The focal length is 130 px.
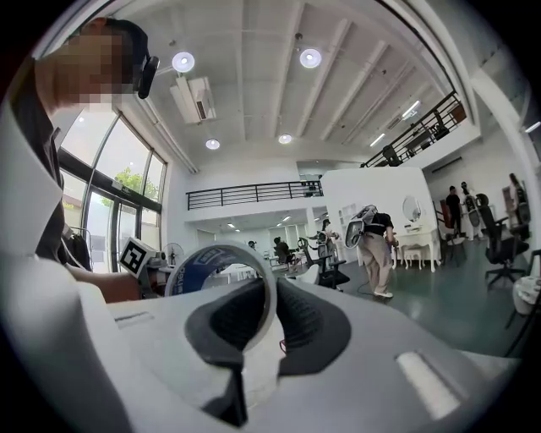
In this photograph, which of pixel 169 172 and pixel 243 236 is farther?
pixel 243 236

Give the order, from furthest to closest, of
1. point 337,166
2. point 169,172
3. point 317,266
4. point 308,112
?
point 337,166 > point 308,112 > point 169,172 > point 317,266

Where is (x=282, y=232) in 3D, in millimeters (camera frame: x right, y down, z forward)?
(788, 1141, 8278)

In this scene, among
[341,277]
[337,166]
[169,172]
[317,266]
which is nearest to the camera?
[317,266]

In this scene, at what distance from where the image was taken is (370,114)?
13.653ft

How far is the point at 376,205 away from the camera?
296.9cm

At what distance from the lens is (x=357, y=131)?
544.5 cm

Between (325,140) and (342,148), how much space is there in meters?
1.18

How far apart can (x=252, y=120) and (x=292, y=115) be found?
1.85 meters

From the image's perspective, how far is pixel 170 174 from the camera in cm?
390.0

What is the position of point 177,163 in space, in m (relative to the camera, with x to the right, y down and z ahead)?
(-3.819, -2.144, 4.334)

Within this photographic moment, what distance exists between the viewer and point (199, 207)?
5.11 metres

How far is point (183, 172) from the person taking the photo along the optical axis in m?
4.84

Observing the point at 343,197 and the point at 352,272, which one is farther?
the point at 343,197

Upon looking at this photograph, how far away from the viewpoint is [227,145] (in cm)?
574.7

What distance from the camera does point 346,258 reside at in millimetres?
3859

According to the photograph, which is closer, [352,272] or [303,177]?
[352,272]

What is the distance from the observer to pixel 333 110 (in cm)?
456.7

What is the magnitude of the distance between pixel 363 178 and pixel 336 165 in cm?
460.7

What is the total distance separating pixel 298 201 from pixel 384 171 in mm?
3474

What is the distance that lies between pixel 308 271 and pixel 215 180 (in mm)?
5412

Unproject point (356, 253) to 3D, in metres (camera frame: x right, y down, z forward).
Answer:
(2.816, 1.239, 3.637)

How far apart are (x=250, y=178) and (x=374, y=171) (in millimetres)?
4719
